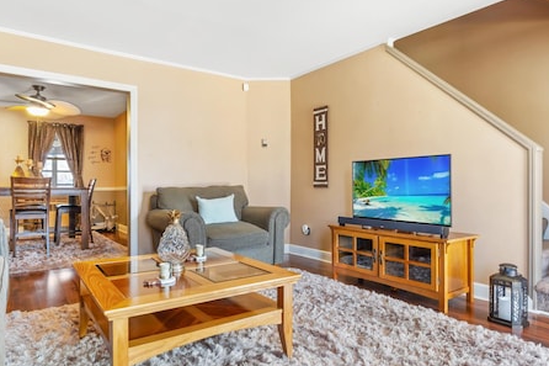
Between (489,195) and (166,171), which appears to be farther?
(166,171)

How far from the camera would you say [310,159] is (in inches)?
176

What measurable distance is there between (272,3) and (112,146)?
5475 millimetres

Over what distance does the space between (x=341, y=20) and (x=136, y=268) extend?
265cm

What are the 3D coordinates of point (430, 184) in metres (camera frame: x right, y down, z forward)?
(1.23, 0.01, 2.92)

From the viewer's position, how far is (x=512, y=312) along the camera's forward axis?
2.37 metres

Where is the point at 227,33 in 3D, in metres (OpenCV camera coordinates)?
(-0.47, -1.45, 3.39)

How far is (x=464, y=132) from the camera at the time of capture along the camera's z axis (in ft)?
10.2

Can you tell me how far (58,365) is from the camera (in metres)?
1.68

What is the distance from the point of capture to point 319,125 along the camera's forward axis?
4.34m

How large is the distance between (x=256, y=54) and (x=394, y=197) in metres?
2.16

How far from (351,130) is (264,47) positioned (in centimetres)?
131

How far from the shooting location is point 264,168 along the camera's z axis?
4.79 meters

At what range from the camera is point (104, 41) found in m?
3.51

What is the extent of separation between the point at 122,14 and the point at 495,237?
3.57 m

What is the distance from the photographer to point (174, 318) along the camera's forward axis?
5.74ft

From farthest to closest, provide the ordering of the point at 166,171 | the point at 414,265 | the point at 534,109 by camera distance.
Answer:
the point at 166,171 → the point at 534,109 → the point at 414,265

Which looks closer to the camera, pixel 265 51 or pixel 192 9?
pixel 192 9

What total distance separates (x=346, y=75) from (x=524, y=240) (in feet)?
7.68

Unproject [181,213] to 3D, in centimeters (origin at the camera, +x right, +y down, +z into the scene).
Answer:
(-87, 28, 325)

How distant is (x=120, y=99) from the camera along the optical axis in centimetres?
549

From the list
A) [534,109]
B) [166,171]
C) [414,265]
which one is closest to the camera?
[414,265]

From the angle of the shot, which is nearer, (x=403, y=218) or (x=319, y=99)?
(x=403, y=218)
